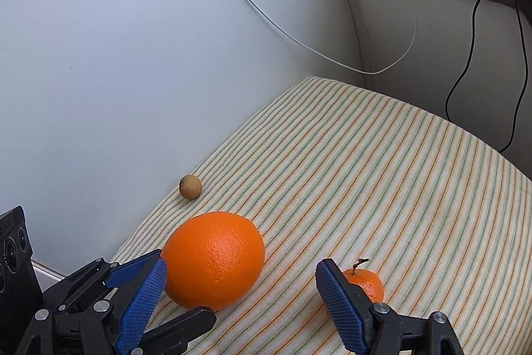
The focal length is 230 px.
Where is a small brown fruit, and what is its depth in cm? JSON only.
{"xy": [189, 187], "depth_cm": 23.1}
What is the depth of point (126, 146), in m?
0.211
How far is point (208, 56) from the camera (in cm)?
20.7
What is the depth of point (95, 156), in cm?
19.5
